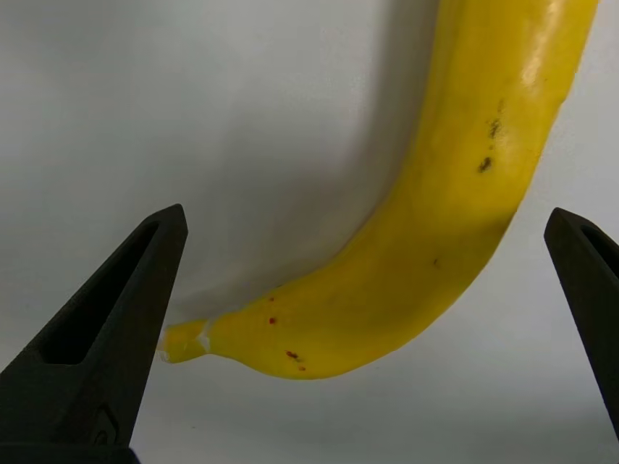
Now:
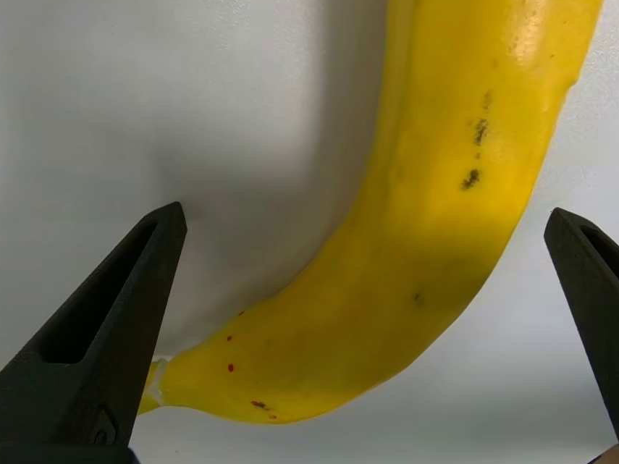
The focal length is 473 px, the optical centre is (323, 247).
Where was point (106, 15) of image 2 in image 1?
[220, 35]
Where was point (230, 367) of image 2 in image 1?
[272, 320]
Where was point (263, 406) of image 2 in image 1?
[296, 357]
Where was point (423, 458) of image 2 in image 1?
[422, 463]
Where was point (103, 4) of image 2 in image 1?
[220, 27]
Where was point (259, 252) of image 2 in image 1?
[304, 237]
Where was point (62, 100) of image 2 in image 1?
[173, 95]
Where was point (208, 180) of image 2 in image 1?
[273, 171]
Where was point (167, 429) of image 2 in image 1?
[194, 402]
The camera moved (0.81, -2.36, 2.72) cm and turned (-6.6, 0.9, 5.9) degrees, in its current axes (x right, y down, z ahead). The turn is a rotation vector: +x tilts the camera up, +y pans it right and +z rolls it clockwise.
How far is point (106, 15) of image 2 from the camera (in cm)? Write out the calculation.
In image 1: (220, 35)
Lens distortion: small
Corrected for the turn = (220, 35) rotated by (6.6, -0.9, -5.9) degrees = (180, -22)
Shift in x = 180 − 106 = 74 px
Pixels from centre = 180 − 323 = -143 px
Depth = (focal length × move right − pixels from centre × move ahead) / shift = (473 × 0.81 − (-143) × 2.72) / 74 = (383.13 − (-388.96)) / 74 = 772.09 / 74 = 10.4 cm
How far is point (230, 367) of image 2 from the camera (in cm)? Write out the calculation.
In image 1: (272, 320)
Lens distortion: small
Corrected for the turn = (272, 320) rotated by (6.6, -0.9, -5.9) degrees = (270, 270)
Shift in y = 270 − 367 = -97 px
Pixels from centre = 270 − 247 = 23 px
Depth = (focal length × move down − pixels from centre × move ahead) / shift = (473 × (-2.36) − 23 × 2.72) / (-97) = (-1116.28 − 62.56) / (-97) = -1178.84 / (-97) = 12.2 cm
